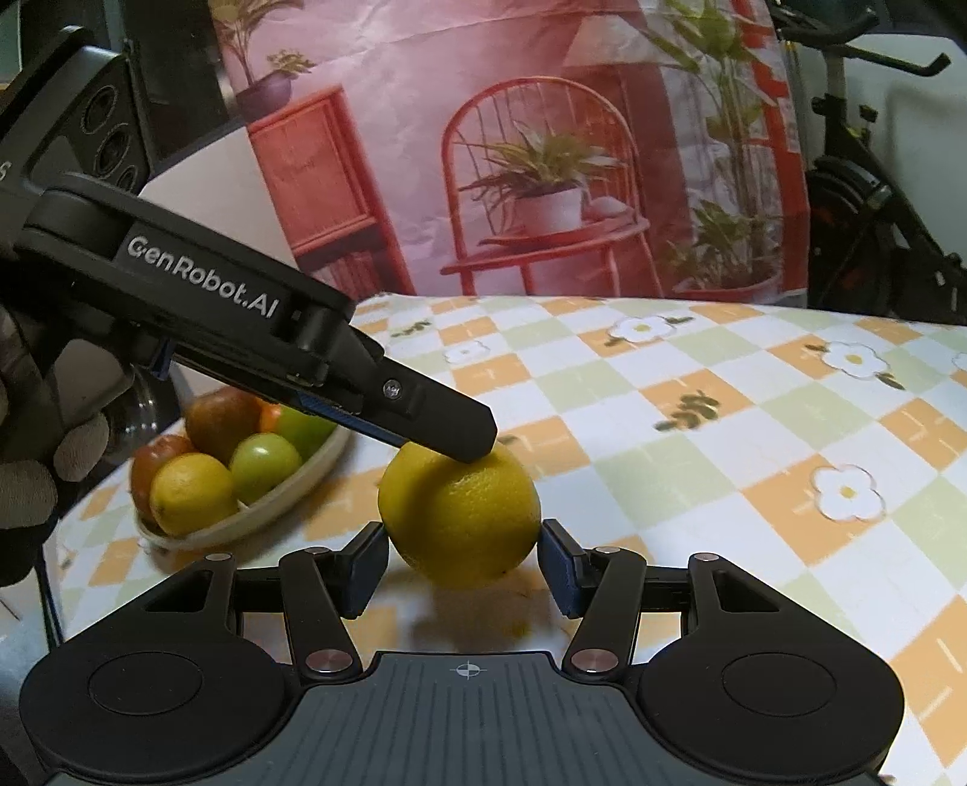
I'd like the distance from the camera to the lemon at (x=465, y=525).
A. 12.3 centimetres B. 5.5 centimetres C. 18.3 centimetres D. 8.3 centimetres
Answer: A
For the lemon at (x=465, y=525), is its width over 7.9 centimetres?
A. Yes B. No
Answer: B
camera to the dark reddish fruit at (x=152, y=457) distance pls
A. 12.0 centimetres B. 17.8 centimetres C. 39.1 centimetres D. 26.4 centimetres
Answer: D
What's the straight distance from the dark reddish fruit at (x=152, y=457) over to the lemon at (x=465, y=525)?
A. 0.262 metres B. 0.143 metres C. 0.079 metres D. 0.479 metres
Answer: A
